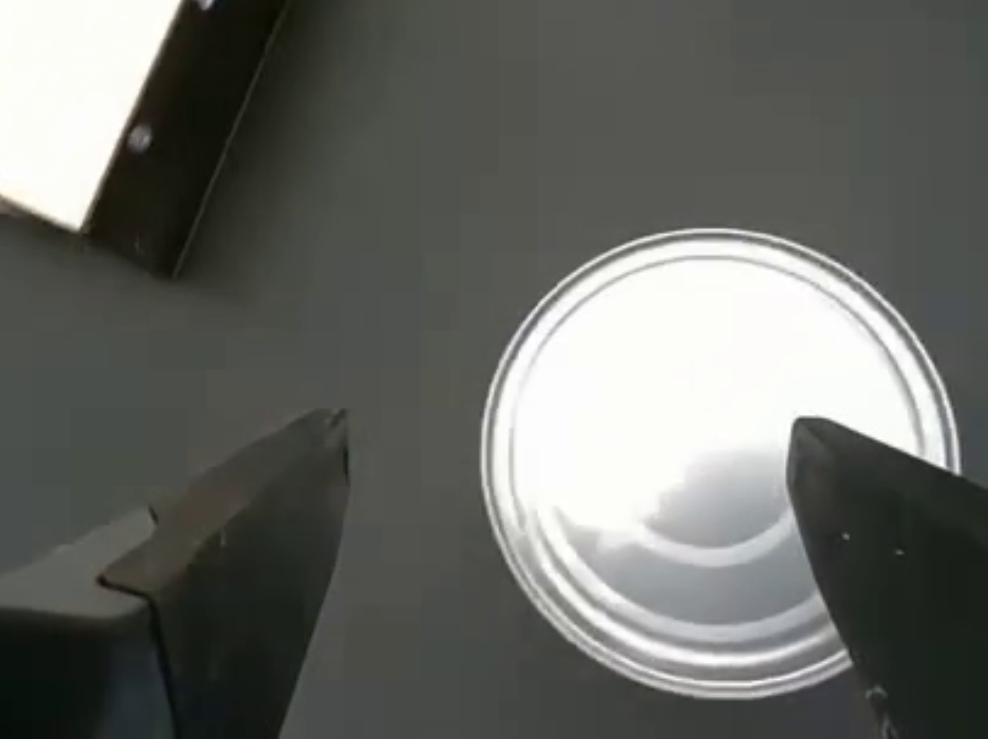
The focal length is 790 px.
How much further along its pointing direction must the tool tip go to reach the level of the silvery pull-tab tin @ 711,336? Close to 4.4 centimeters.
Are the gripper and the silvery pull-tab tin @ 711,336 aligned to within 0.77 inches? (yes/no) No.
